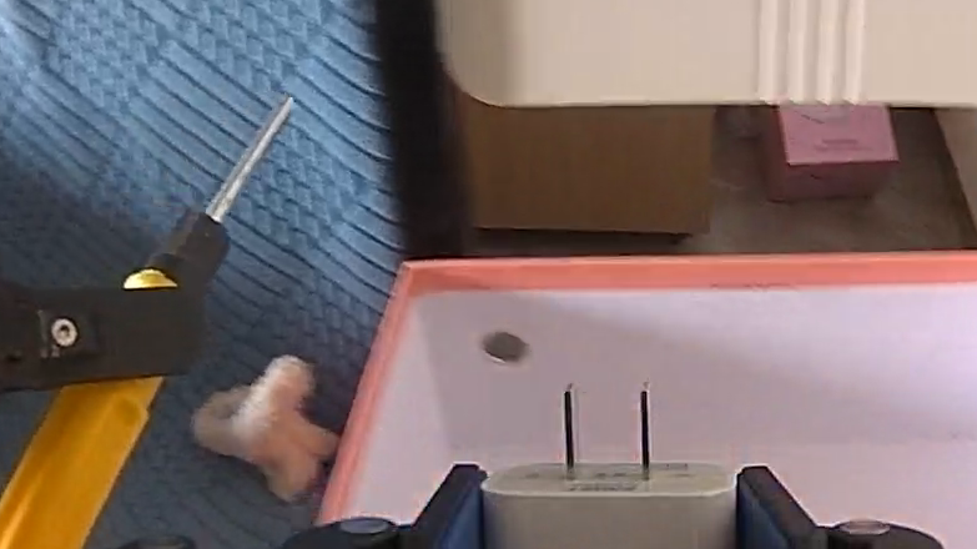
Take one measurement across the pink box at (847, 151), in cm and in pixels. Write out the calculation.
Real span ≈ 18.5 cm
Opposite edges: (763, 153), (896, 151)
Span in the image = √((896 − 763)² + (153 − 151)²) = 133 px
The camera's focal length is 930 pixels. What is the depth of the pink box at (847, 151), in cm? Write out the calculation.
Distance = focal length × real span / span in the image = 930 × 18.5 / 133 = 129.4 cm
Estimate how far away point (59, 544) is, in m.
0.158
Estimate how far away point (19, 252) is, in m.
0.462
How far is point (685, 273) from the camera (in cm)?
40.0
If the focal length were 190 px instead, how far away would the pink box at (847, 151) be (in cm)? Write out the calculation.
Distance = focal length × real span / span in the image = 190 × 18.5 / 133 = 26.4 cm
